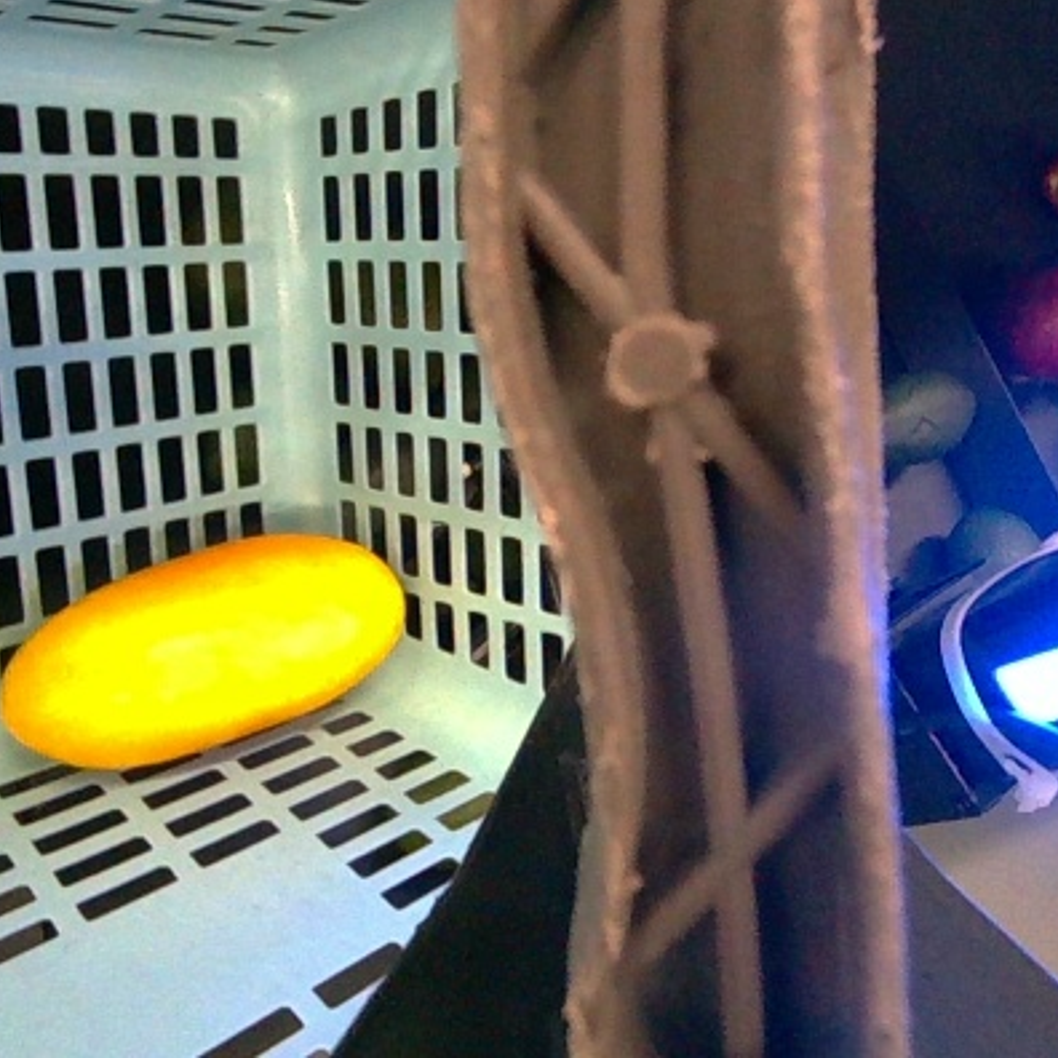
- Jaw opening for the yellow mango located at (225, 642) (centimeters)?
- 5.4 cm
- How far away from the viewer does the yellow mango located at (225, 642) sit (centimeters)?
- 31.0 cm
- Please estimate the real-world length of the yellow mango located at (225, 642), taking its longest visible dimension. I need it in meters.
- 0.117 m
